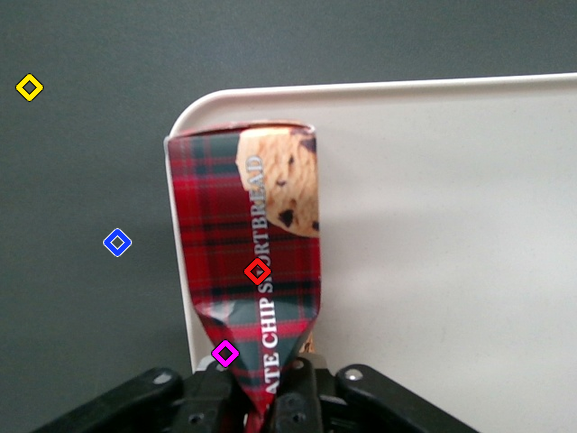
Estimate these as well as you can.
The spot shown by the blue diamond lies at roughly 0.192 m from the camera.
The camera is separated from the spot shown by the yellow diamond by 0.177 m.
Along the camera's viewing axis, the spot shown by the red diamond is 0.108 m out.
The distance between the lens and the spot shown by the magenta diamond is 0.108 m.
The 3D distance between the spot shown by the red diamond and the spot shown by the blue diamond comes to 0.120 m.
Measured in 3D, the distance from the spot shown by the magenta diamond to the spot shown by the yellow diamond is 0.172 m.
